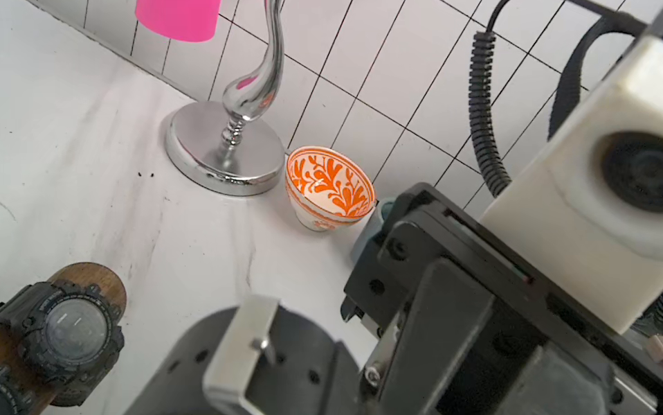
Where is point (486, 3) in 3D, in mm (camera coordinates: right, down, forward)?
(191, -236, 548)

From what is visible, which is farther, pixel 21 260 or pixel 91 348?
pixel 21 260

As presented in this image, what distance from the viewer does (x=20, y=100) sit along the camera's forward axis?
1.770 ft

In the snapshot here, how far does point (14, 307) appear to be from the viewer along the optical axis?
0.306 metres

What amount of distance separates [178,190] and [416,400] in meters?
0.416

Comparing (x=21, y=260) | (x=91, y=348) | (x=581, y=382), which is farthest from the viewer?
(x=21, y=260)

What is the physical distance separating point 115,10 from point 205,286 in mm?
429

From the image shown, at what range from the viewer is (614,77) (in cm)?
10.5

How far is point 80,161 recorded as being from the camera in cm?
49.1

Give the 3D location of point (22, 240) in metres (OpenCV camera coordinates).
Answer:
(-0.265, 0.024, 0.413)

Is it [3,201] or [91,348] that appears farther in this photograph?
[3,201]

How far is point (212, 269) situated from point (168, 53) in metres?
0.377

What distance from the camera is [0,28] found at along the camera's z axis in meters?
0.619

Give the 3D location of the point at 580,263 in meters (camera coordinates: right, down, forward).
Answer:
(0.069, 0.014, 0.130)

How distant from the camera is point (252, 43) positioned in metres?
0.637

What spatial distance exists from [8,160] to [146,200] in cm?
14.1

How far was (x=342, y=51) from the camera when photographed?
0.617 m

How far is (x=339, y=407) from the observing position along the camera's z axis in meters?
0.087

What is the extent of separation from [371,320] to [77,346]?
0.758 ft

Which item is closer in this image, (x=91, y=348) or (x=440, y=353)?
(x=440, y=353)

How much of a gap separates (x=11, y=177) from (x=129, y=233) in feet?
0.430

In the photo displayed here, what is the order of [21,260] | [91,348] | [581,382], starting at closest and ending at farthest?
1. [581,382]
2. [91,348]
3. [21,260]

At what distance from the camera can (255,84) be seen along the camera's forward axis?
53.9 cm
